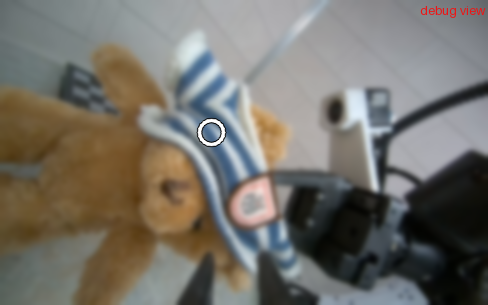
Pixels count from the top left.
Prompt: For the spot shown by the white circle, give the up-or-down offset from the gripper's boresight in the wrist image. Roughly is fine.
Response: up 6 cm

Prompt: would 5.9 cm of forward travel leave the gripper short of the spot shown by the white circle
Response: no

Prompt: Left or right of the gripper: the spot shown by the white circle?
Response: left

